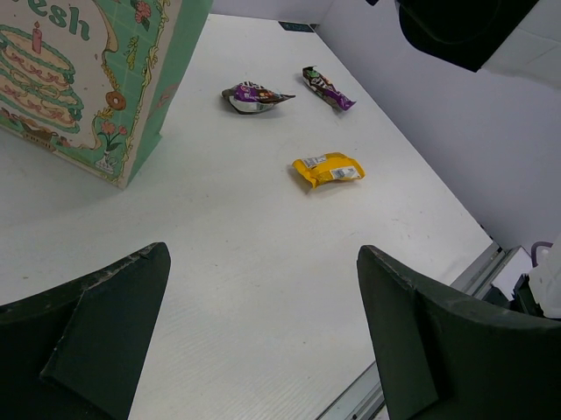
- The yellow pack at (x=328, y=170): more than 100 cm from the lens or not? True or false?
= false
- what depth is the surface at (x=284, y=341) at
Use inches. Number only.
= 15.6
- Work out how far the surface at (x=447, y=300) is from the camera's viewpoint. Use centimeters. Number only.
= 8.4
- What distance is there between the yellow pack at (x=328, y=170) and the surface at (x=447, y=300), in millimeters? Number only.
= 476
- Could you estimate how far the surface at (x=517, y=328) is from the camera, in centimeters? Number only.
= 5.4
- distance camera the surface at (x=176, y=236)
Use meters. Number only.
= 0.408
